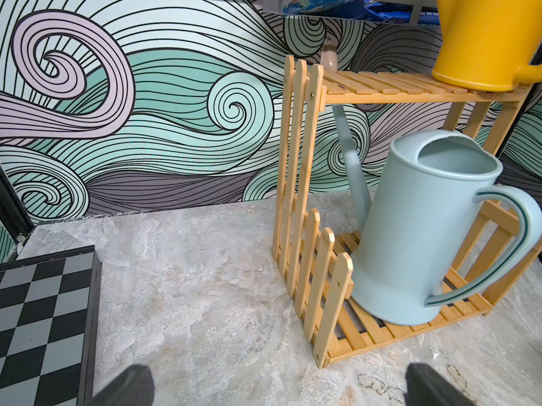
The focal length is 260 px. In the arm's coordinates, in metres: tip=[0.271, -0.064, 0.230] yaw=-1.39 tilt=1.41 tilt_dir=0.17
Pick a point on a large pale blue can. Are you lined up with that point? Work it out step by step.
Large pale blue can: at (419, 232)
Spot straight below the gripper: below the picture
Gap right in the picture ≈ 0.164 m
Gap up in the picture ≈ 0.187 m
Picture right, in the arm's axes = (cos(yaw), sin(yaw)) = (cos(-1.39), sin(-1.39)) = (0.180, -0.984)
Picture up, in the arm's axes = (-sin(yaw), cos(yaw)) = (0.984, 0.180)
Move = gap right · picture right + gap up · picture up = 0.164 · (0.180, -0.984) + 0.187 · (0.984, 0.180) = (0.214, -0.128) m
Goal = tip + move = (0.271, -0.064) + (0.214, -0.128) = (0.485, -0.192) m
Length of the move = √(0.214² + (-0.128)²) = 0.249 m
Lined up (within 0.02 m)? 0.249 ≥ 0.02, so no
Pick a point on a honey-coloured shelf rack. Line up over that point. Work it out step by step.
Honey-coloured shelf rack: at (387, 87)
Spot straight below the gripper: below the picture
Gap right in the picture ≈ 0.114 m
Gap up in the picture ≈ 0.258 m
Picture right, in the arm's axes = (cos(yaw), sin(yaw)) = (cos(-1.39), sin(-1.39)) = (0.180, -0.984)
Picture up, in the arm's axes = (-sin(yaw), cos(yaw)) = (0.984, 0.180)
Move = gap right · picture right + gap up · picture up = 0.114 · (0.180, -0.984) + 0.258 · (0.984, 0.180) = (0.274, -0.066) m
Goal = tip + move = (0.271, -0.064) + (0.274, -0.066) = (0.545, -0.130) m
Length of the move = √(0.274² + (-0.066)²) = 0.282 m
Lined up to begin with (within 0.02 m)? 0.282 ≥ 0.02, so no
